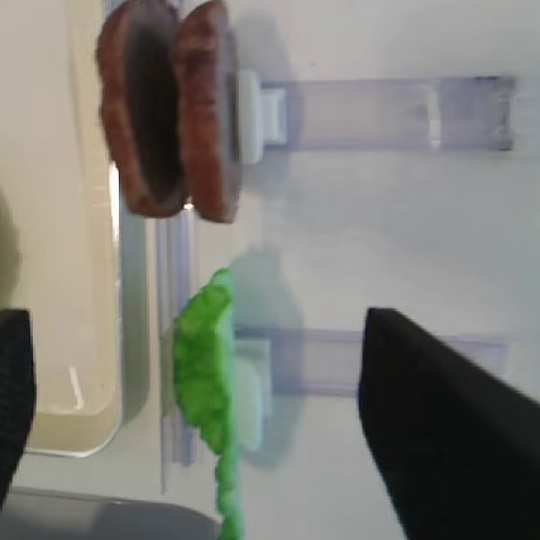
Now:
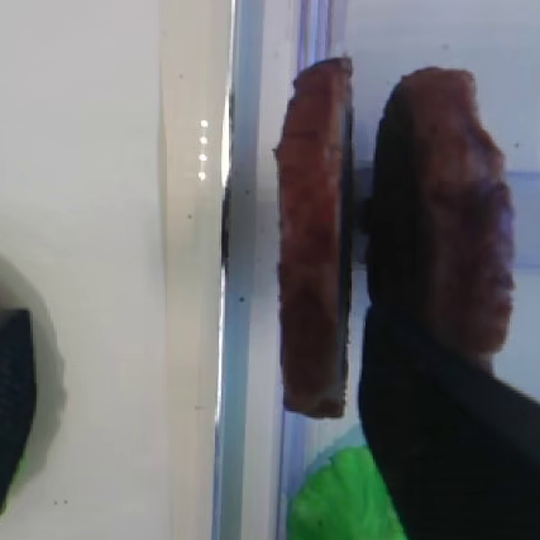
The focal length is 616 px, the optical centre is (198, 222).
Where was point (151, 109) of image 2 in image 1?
[65, 49]
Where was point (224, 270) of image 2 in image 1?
hidden
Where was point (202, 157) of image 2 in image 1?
hidden
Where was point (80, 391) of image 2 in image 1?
[27, 252]
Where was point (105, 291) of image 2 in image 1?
[41, 179]
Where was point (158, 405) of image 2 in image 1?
[81, 259]
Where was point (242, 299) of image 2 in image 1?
hidden
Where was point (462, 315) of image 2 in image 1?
[190, 124]
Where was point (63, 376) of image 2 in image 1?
[15, 242]
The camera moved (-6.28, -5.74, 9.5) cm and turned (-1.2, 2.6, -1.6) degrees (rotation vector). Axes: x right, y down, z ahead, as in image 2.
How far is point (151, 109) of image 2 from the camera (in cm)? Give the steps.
Match in image 1: (65, 49)
Lens distortion: small
Without the rotation = (65, 49) rotated by (1.2, -2.6, 1.6) degrees = (40, 29)
Disparity in x = 40 − 151 = -111 px
Pixels from centre = 40 − 198 = -158 px
Depth = (focal length × move right − pixels from centre × move ahead) / disparity = (616 × (-6.28) − (-158) × 9.5) / (-111) = (-3868.48 − (-1501)) / (-111) = -2367.48 / (-111) = 21.3 cm
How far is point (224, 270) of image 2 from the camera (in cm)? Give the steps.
Match in image 1: hidden, so can't triangulate
Depth ≈ 22.1 cm
